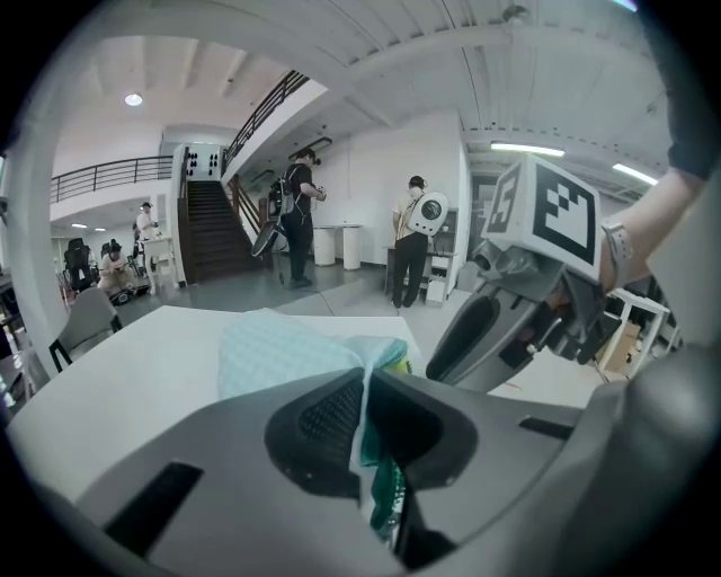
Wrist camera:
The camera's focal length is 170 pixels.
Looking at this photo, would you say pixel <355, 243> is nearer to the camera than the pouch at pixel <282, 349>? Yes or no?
No.
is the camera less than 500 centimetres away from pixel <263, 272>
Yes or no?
Yes.
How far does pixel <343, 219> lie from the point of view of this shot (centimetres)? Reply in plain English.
The z-distance from the camera to pixel <343, 219> is 322.1 centimetres.
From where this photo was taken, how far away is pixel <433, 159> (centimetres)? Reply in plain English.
Pixel <433, 159> lies at roughly 202.4 centimetres from the camera.
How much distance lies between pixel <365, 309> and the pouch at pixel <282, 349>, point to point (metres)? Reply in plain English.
The pouch at pixel <282, 349> lies at a distance from pixel <365, 309> of about 1.942 metres.
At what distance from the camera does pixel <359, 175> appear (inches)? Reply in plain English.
From where the picture was taken, pixel <359, 175> is about 108.3 inches away.
